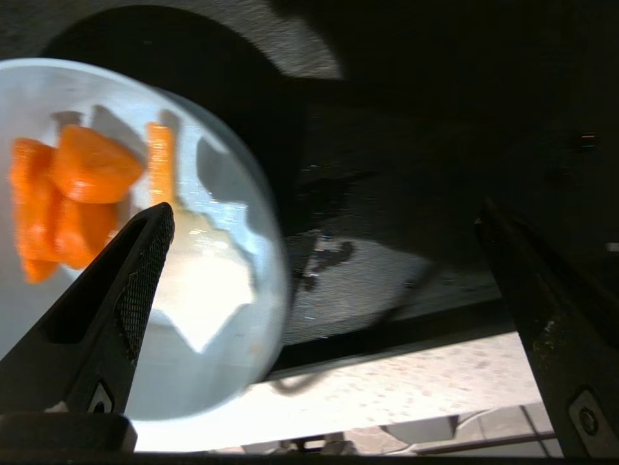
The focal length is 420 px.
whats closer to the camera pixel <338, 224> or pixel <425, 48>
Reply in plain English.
I'd say pixel <425, 48>.
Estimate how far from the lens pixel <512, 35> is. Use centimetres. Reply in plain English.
Somewhere near 12.8 cm.
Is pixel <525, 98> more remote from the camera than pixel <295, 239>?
no
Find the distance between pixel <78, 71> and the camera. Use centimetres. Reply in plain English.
Maybe 10.8 cm.
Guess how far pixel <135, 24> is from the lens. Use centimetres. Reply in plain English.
Roughly 13.5 cm.
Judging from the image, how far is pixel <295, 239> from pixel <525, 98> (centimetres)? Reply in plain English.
The distance is about 9.2 cm.
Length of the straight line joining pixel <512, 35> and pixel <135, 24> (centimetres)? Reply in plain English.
Estimated: 12.0 cm.
